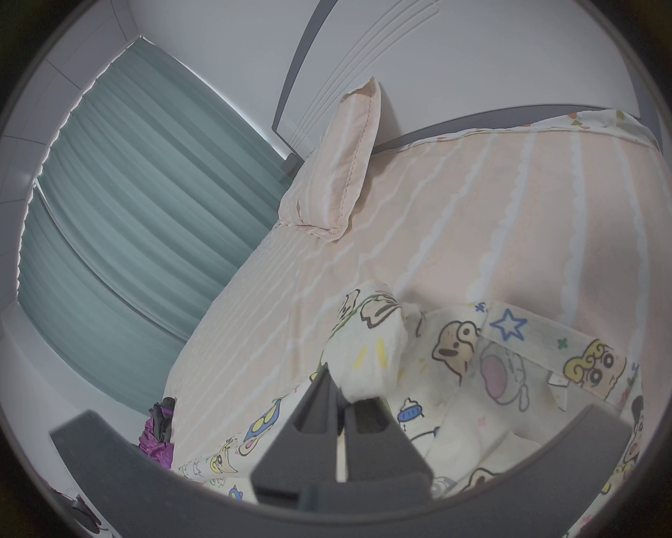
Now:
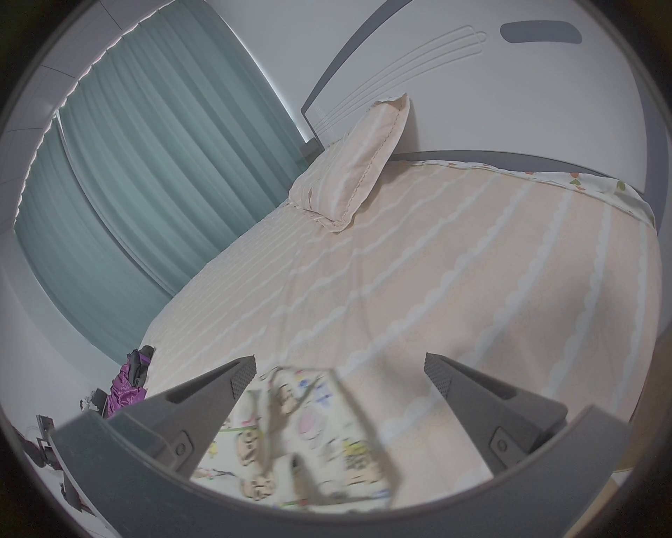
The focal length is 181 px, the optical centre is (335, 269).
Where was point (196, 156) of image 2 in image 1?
[180, 198]
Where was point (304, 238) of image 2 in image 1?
[302, 255]
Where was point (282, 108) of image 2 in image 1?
[254, 131]
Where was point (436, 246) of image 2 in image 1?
[458, 227]
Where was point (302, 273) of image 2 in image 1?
[306, 295]
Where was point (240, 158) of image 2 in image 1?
[224, 190]
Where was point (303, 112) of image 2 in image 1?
[275, 130]
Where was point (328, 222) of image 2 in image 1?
[324, 231]
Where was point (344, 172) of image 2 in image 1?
[328, 174]
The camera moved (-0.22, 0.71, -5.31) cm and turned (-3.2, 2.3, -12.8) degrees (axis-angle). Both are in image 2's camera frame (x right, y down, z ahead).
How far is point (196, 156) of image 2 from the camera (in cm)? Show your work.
Same point in image 1: (180, 198)
Lens distortion: too large to triangulate
Estimated depth ≈ 100.2 cm
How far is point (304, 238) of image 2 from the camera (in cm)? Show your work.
Same point in image 1: (302, 255)
Lens distortion: small
With the camera's turn undone = (302, 255) rotated by (3.2, -2.3, 12.8) degrees = (299, 237)
Parallax in x = 299 - 304 = -5 px, too small to triangulate
Estimated depth ≈ 47.7 cm
